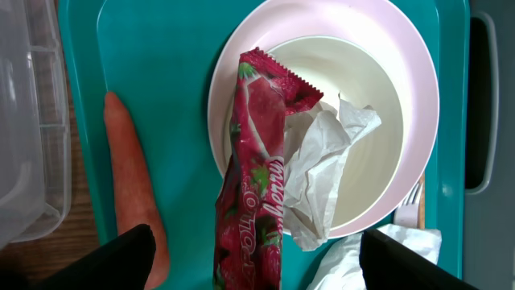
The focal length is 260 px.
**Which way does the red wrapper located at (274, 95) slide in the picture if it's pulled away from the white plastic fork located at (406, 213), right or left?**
left

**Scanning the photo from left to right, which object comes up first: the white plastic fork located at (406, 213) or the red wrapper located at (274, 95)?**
the red wrapper

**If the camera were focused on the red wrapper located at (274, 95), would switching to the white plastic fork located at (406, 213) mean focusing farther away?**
yes

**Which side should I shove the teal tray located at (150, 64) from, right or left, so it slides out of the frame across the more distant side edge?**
left

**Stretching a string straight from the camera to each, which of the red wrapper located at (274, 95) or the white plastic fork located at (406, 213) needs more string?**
the white plastic fork

